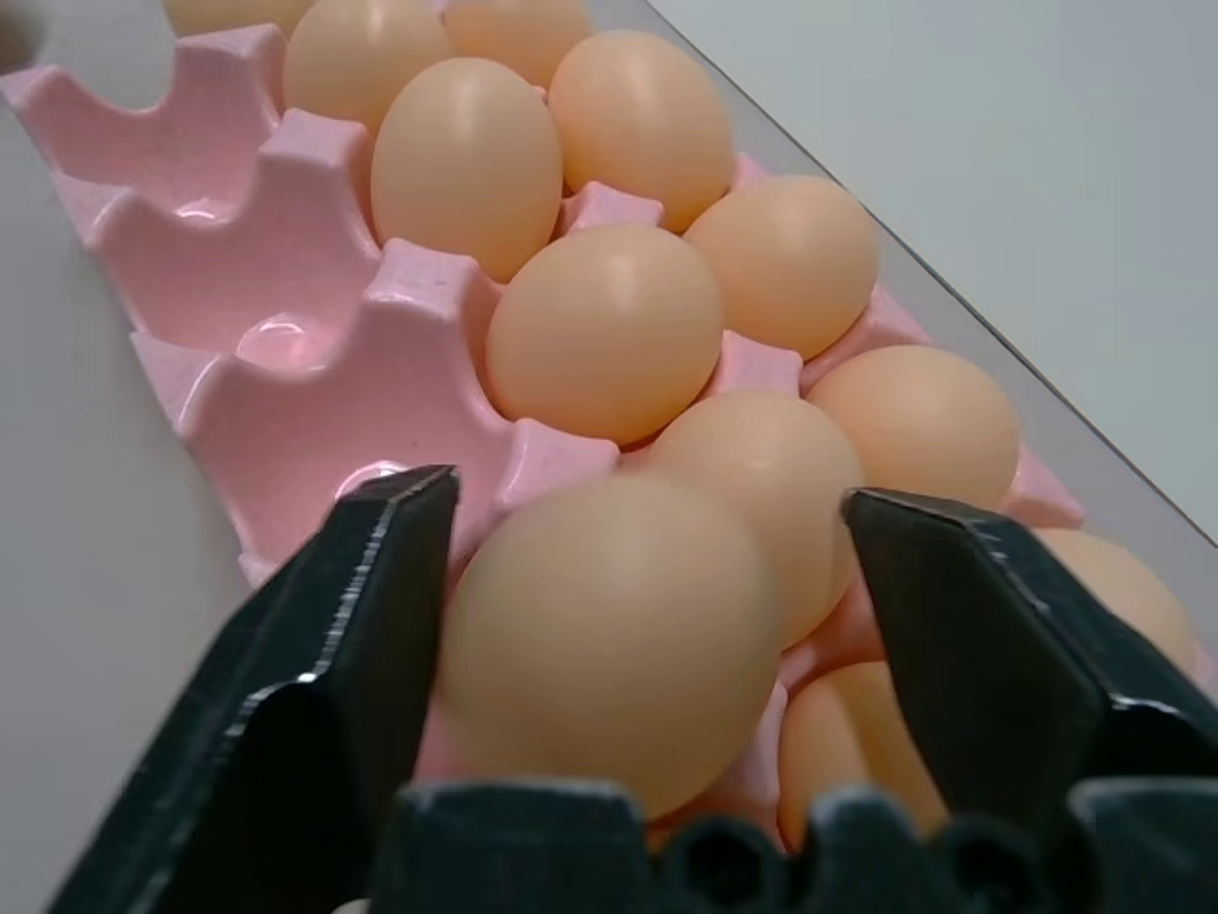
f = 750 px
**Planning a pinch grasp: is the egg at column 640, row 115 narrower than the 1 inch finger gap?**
no

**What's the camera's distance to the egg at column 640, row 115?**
164 millimetres

